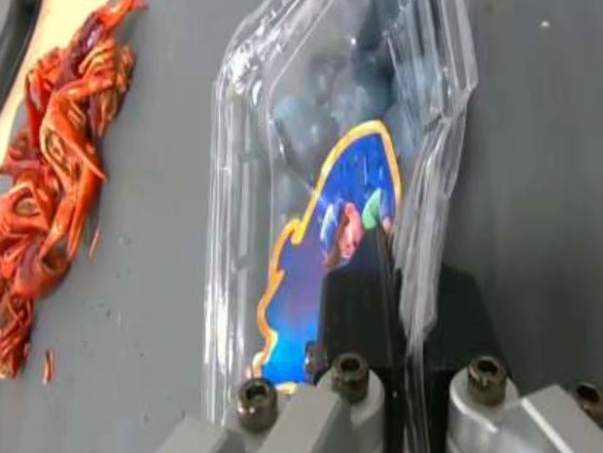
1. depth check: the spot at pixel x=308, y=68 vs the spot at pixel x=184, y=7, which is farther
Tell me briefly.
The spot at pixel x=184, y=7 is more distant.
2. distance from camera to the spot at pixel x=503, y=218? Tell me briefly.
Roughly 5 in from the viewpoint.
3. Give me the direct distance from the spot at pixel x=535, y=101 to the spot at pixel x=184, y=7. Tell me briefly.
My estimate is 10 in.
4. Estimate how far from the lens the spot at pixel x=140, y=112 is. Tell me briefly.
Around 13 in.
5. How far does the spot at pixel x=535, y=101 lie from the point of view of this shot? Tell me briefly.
Estimated at 5 in.
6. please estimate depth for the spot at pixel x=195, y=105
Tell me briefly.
Somewhere near 11 in.
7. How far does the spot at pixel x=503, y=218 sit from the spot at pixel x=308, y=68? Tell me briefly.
3 in
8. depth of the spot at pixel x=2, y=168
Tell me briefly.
That's 15 in.
